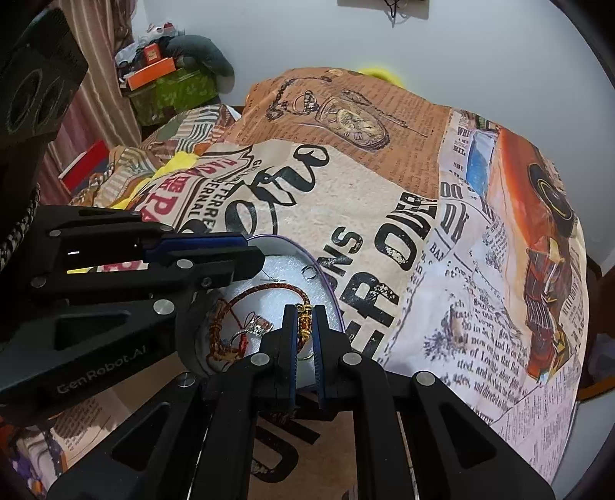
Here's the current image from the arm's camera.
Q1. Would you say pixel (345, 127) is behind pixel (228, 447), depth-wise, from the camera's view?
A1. yes

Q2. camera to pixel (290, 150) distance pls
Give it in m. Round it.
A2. 0.28 meters

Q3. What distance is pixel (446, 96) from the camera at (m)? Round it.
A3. 0.77 meters

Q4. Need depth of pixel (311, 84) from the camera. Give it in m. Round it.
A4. 0.36 meters

